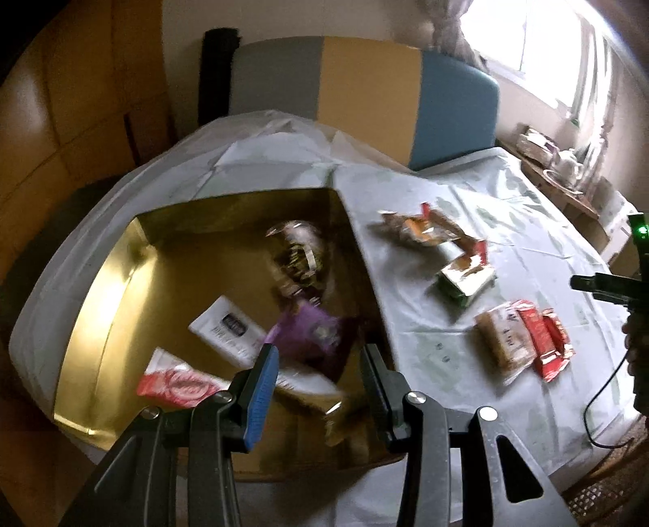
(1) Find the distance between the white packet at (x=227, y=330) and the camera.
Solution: 208 mm
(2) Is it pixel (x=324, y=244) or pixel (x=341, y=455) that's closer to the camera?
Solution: pixel (x=341, y=455)
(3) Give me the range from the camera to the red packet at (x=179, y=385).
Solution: 162 mm
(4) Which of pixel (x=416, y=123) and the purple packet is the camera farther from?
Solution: pixel (x=416, y=123)
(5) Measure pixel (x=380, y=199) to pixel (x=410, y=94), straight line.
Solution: 700 mm
